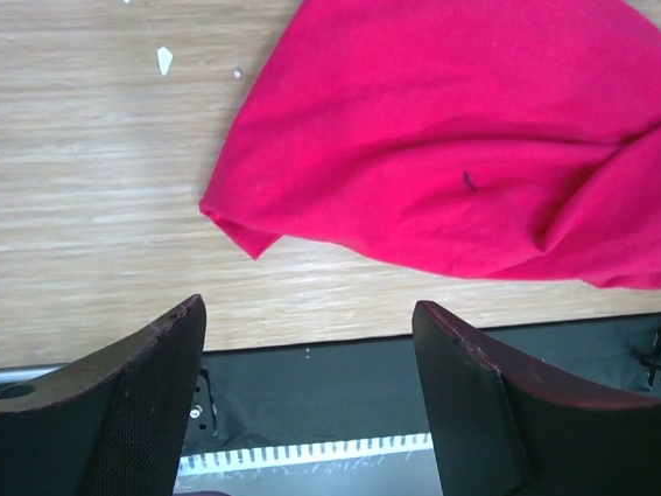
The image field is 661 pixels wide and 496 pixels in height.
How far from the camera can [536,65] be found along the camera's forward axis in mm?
310

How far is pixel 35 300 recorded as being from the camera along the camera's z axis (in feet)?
1.123

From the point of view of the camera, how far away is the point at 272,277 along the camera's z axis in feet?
1.175

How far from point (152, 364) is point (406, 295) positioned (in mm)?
298

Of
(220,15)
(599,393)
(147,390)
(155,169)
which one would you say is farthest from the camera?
(155,169)

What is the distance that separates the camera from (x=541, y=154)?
1.082 feet

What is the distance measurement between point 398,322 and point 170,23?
0.277 m

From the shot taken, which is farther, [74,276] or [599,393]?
[74,276]

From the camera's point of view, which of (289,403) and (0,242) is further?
(289,403)

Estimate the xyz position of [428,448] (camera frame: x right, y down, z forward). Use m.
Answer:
(0.094, 0.192, 0.435)

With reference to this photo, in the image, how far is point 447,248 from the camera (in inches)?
13.65

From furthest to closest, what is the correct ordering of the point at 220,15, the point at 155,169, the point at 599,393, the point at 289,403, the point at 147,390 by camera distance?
the point at 289,403, the point at 155,169, the point at 220,15, the point at 147,390, the point at 599,393

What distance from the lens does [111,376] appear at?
0.084 meters

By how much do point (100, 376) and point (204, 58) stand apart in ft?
0.856

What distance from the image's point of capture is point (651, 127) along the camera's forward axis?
0.334m

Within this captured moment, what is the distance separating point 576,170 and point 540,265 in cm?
7.5

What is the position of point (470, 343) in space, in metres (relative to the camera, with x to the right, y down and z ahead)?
(0.032, 0.022, 0.105)

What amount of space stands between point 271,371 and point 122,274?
0.143 meters

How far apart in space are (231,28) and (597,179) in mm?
277

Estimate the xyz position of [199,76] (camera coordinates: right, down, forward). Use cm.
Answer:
(-8.6, -11.3, 30.0)

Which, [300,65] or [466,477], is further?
[300,65]

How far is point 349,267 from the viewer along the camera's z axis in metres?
0.363

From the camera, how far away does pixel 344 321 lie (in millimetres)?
380
